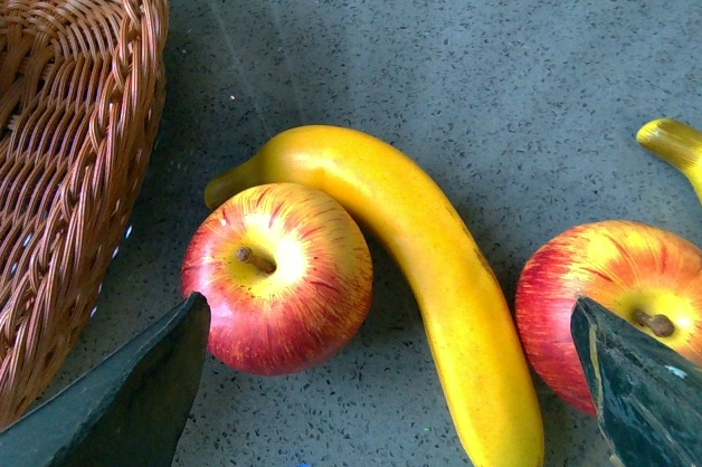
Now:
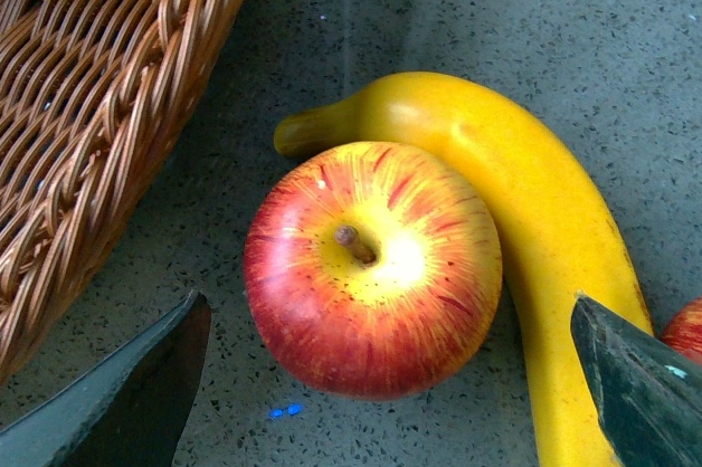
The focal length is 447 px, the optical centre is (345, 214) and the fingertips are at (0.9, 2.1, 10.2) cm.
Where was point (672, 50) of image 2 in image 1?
[499, 70]
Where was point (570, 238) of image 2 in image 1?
[421, 225]
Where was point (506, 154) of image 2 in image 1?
[365, 174]
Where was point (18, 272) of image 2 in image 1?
[15, 324]
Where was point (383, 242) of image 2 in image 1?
[274, 254]
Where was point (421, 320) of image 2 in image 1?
[301, 300]
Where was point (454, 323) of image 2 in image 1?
[325, 299]
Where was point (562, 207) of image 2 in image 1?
[411, 204]
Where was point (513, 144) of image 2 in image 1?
[369, 166]
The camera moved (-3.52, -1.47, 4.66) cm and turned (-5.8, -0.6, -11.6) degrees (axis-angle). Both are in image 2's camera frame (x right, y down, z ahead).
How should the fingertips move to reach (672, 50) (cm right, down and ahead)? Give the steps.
In image 1: (499, 70)
Lens distortion: small
Corrected for the turn = (499, 70) rotated by (5.8, 0.6, 11.6) degrees = (541, 54)
Parallax in x = 541 − 672 = -131 px
Pixels from centre = 541 − 345 = 196 px
Depth = (focal length × move right − pixels from centre × move ahead) / parallax = (447 × (-3.52) − 196 × 4.66) / (-131) = (-1573.44 − 913.36) / (-131) = -2486.8 / (-131) = 19.0 cm
Right of the camera ≈ 14.1 cm
Down from the camera ≈ -7.0 cm
From the fingertips = (right, down, depth) − fingertips = (14.1, -7.0, 19.0) − (0.9, 2.1, 10.2) = (13.2, -9.1, 8.8) cm
Would the fingertips close on that exact spot? no
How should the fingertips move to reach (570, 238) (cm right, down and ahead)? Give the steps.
In image 1: (421, 225)
Lens distortion: small
Corrected for the turn = (421, 225) rotated by (5.8, 0.6, 11.6) degrees = (427, 196)
Parallax in x = 427 − 570 = -143 px
Pixels from centre = 427 − 345 = 82 px
Depth = (focal length × move right − pixels from centre × move ahead) / parallax = (447 × (-3.52) − 82 × 4.66) / (-143) = (-1573.44 − 382.12) / (-143) = -1955.56 / (-143) = 13.7 cm
Right of the camera = (x − centre x) × depth / focal length = (570 − 345) × 13.7 / 447 = 6.9 cm
Down from the camera = (y − centre y) × depth / focal length = (238 − 214) × 13.7 / 447 = 0.7 cm
From the fingertips = (right, down, depth) − fingertips = (6.9, 0.7, 13.7) − (0.9, 2.1, 10.2) = (6.0, -1.4, 3.5) cm
Would the fingertips close on that exact spot? no
